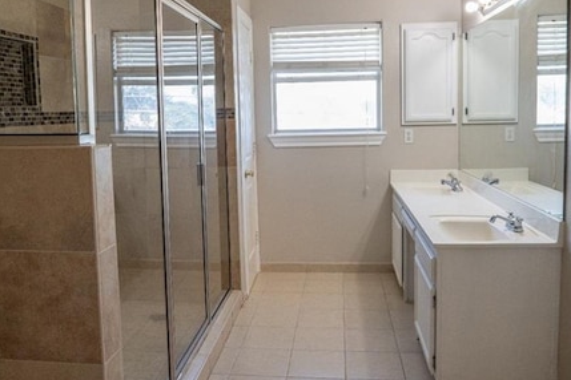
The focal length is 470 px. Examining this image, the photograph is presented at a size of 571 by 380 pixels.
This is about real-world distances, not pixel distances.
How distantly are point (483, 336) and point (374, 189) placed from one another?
5.95 ft

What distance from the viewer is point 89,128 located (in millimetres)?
1517

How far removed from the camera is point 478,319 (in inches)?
92.4

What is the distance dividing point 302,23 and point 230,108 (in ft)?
3.55

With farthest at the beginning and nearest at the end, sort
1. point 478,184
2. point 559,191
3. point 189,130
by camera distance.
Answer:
point 478,184 → point 189,130 → point 559,191

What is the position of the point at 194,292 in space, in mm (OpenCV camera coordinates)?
(-550, 617, 2898)

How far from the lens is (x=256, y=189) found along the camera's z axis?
4054 millimetres

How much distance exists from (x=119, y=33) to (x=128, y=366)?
1542mm

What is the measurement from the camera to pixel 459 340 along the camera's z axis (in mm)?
2373

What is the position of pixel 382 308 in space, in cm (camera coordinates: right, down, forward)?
(68, 84, 345)

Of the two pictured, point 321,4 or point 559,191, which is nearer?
point 559,191

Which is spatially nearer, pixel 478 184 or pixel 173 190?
pixel 173 190

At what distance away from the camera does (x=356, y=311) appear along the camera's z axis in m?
3.42

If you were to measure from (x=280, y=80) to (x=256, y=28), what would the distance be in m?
0.48

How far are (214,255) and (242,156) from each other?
0.75m

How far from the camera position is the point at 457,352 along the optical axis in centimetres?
238

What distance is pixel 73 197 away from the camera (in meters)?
1.46

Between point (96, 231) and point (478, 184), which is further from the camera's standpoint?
point (478, 184)

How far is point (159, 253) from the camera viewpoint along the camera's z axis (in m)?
2.41

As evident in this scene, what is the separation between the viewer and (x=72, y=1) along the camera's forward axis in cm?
153

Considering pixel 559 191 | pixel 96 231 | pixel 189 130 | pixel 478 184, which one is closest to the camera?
pixel 96 231

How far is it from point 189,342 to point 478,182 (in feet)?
7.34

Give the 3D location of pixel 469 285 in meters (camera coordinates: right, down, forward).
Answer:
(0.88, 0.45, 2.33)
